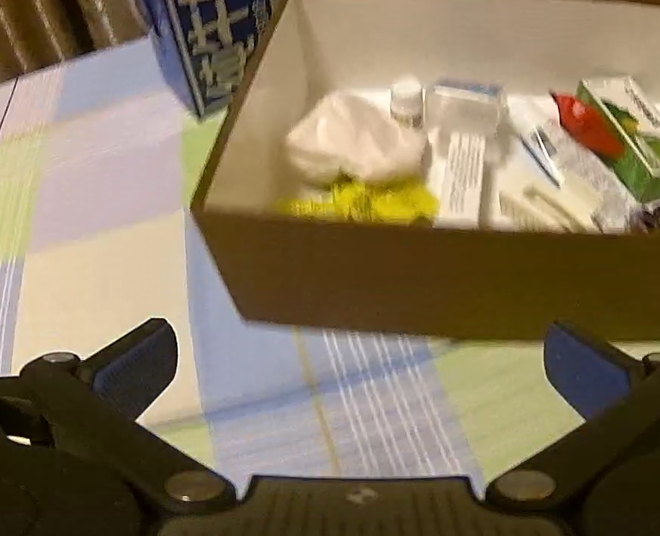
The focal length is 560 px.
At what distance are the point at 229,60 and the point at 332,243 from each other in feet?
0.88

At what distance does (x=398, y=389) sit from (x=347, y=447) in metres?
0.05

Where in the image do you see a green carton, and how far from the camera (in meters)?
(640,139), 0.375 meters

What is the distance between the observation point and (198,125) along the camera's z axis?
494 millimetres

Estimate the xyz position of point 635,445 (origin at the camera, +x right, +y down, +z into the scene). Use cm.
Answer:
(4.3, 2.7, 7.0)

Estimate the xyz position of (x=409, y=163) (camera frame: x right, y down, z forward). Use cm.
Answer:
(5.7, -7.5, 39.8)

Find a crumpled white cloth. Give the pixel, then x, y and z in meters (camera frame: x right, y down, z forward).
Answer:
[353, 143], at (0.016, -0.087, 0.388)

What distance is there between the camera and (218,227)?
11.21 inches

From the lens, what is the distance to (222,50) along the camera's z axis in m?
0.46

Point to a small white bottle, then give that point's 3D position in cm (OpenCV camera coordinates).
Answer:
(407, 101), at (6.0, -12.7, 41.7)

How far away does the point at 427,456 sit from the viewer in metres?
0.31

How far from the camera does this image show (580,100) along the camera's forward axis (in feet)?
1.30

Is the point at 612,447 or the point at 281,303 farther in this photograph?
the point at 281,303

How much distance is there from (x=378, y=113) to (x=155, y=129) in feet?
0.71

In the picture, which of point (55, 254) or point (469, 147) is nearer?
point (469, 147)

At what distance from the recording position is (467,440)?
1.029 feet

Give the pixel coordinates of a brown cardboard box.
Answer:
[497, 283]

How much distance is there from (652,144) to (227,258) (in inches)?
12.57

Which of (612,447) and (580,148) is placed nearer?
(612,447)

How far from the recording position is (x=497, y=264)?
0.27 m

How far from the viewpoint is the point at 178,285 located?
0.40 m

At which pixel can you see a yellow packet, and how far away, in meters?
(353, 199), 0.389 meters
